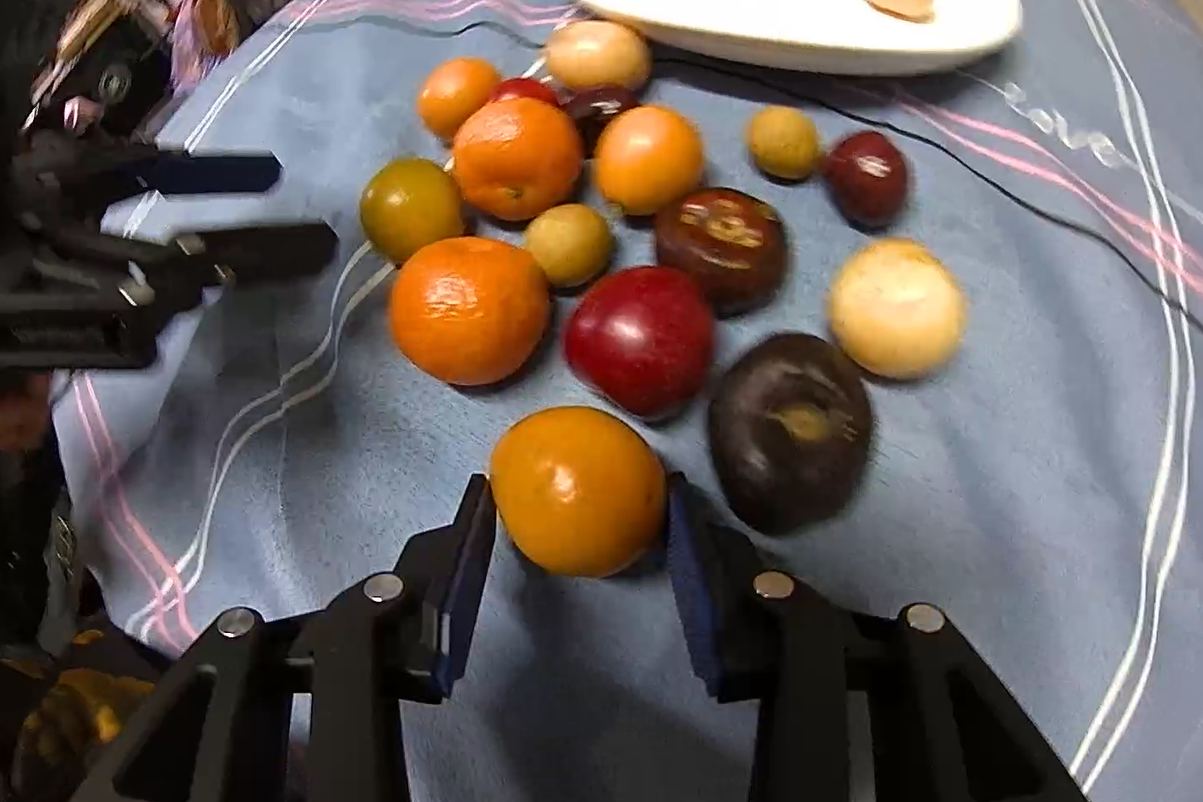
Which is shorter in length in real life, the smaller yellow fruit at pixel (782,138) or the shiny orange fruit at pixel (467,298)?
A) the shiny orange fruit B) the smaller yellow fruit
B)

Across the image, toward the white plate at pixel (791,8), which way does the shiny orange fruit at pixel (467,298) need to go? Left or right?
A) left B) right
B)

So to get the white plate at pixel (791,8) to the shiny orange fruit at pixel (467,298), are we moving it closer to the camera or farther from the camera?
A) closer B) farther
A)

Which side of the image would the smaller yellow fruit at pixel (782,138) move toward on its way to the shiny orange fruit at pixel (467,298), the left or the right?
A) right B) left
B)

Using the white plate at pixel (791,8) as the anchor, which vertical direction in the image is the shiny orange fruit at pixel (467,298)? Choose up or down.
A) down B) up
A)

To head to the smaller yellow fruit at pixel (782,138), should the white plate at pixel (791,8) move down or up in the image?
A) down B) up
A)

